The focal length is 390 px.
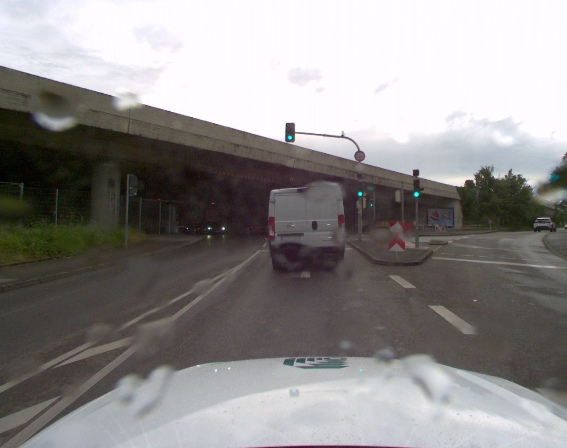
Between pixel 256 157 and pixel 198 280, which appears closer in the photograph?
pixel 198 280

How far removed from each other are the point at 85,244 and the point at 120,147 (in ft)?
32.0

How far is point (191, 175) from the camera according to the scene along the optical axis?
29289 millimetres

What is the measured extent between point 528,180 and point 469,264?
7301 centimetres

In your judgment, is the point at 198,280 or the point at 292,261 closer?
the point at 198,280

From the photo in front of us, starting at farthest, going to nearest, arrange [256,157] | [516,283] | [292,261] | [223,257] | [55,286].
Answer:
[256,157] → [223,257] → [292,261] → [55,286] → [516,283]

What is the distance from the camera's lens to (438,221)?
179 feet

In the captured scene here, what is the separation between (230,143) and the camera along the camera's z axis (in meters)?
25.4

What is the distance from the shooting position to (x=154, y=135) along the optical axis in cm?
2183

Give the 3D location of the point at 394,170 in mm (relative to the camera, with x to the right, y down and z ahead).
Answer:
(12034, -5667, 40747)

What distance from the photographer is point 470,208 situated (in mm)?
55443

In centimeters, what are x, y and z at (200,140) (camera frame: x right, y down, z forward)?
(-499, -504, 2381)

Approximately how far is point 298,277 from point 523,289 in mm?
4812

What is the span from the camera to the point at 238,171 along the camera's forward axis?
2921 centimetres

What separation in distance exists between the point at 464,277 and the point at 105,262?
10204 millimetres

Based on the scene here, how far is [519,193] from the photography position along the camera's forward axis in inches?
2709

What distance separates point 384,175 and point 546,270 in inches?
1170

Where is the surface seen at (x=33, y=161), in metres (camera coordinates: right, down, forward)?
(-15.57, -3.94, 25.43)

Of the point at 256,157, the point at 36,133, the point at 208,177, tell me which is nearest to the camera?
the point at 36,133

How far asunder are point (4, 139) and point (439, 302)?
21139 mm

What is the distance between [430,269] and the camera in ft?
35.6

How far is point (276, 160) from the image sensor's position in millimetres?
28418

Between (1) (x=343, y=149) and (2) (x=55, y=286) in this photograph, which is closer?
(2) (x=55, y=286)
